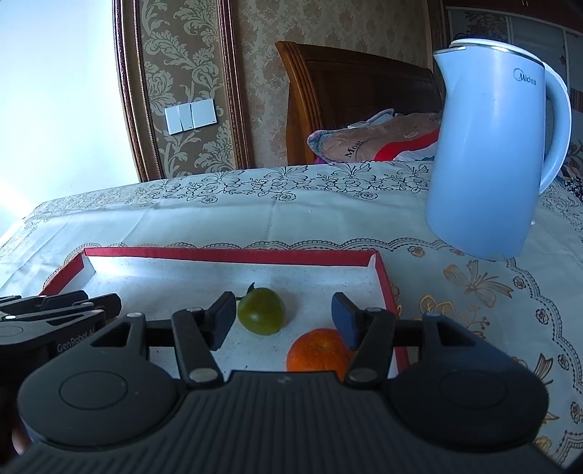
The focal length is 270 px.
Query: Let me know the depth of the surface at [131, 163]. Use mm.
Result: 735mm
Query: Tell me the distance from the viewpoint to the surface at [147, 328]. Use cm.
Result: 8.0cm
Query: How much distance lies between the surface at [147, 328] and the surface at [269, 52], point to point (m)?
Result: 1.146m
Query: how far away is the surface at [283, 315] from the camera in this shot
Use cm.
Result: 18.7cm
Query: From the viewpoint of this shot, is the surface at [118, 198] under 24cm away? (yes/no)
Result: no
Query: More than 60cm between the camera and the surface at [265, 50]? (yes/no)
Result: yes
